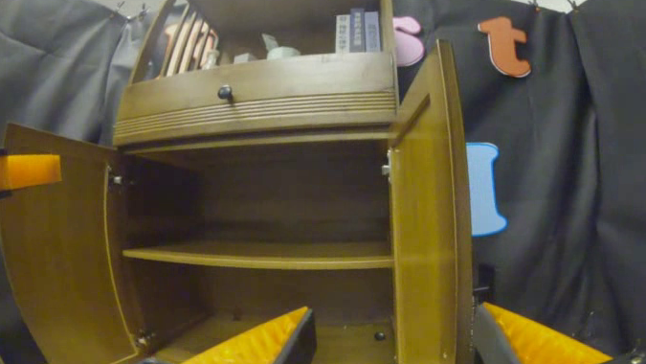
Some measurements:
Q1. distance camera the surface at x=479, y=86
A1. 29.7 in

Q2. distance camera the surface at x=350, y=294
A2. 28.7 in

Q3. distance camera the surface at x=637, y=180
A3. 19.9 in

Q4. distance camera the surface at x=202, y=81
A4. 18.5 in

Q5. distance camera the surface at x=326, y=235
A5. 29.1 in

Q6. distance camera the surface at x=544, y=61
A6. 29.1 in

